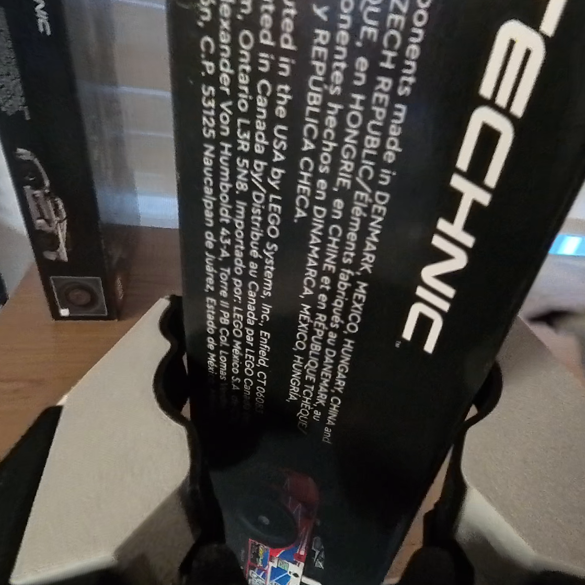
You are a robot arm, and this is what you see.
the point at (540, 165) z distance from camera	6.1 centimetres
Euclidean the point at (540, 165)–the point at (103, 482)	8.6 centimetres
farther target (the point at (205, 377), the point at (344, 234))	The point at (205, 377)
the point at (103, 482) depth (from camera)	7.2 centimetres
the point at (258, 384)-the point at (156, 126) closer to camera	The point at (258, 384)
